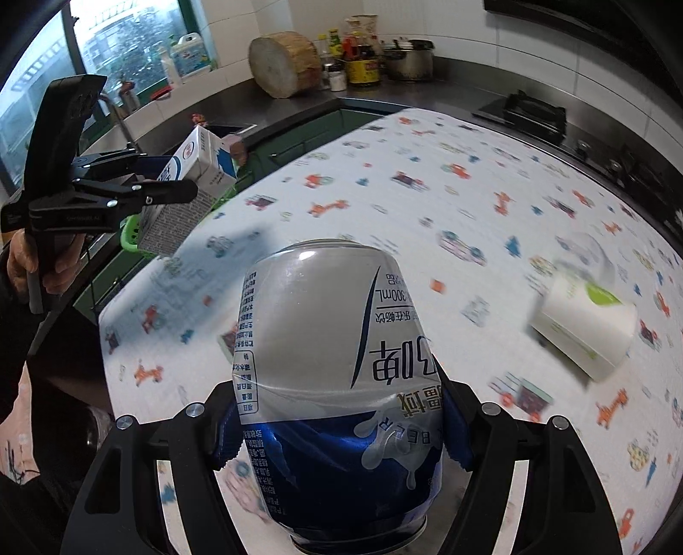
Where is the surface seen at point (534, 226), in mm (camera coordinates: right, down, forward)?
(232, -64, 251)

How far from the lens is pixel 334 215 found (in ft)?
1.000

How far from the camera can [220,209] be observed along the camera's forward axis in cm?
36.5

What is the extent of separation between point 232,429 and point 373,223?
251mm

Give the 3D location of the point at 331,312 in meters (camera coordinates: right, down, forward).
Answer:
(-0.003, 0.010, 0.079)

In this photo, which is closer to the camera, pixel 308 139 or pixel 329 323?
pixel 329 323

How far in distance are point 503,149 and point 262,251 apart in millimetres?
450

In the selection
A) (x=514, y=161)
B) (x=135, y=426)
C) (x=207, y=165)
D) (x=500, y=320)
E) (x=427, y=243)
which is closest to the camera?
(x=135, y=426)

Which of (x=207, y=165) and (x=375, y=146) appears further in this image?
(x=375, y=146)

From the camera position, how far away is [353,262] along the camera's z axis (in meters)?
0.083

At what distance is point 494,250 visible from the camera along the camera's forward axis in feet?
0.778

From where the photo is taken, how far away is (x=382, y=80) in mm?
861

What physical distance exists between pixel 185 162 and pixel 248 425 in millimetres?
188

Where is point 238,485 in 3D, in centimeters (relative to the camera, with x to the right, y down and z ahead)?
(-7.8, 15.4, 14.1)

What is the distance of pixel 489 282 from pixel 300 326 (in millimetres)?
203

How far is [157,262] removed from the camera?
1.032ft

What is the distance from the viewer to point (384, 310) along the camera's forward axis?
82mm

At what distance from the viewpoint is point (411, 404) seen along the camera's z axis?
0.074 metres

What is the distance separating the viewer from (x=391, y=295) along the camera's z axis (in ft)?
0.275

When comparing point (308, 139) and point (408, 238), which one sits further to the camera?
point (308, 139)

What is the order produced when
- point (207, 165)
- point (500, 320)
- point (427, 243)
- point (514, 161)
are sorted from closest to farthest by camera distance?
point (207, 165)
point (500, 320)
point (427, 243)
point (514, 161)

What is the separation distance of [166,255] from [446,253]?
26.8 centimetres

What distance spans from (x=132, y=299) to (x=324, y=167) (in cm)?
34.6
